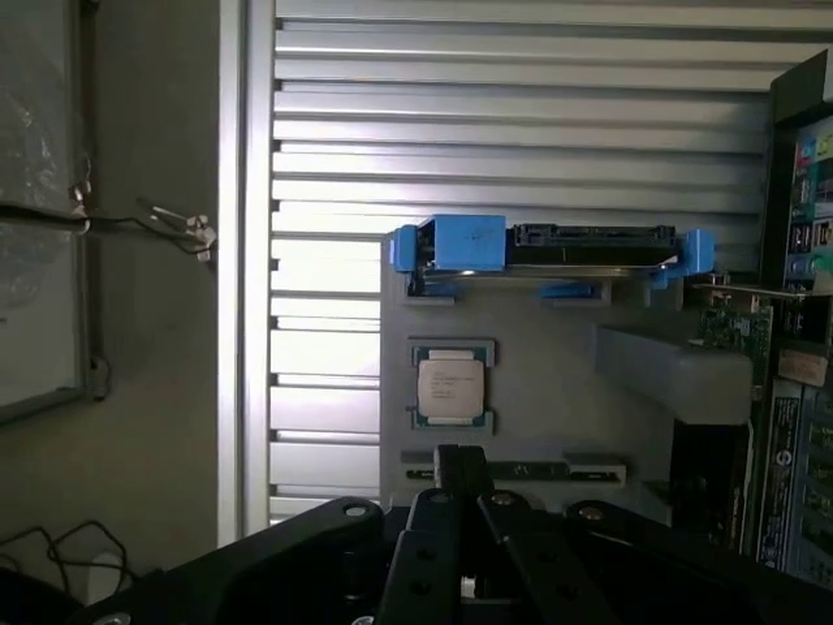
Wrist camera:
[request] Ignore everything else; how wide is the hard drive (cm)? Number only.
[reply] 1.4
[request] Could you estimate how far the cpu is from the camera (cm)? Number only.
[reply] 33.3
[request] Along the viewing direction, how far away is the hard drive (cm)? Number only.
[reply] 19.2
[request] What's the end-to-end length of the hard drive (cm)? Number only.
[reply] 6.3
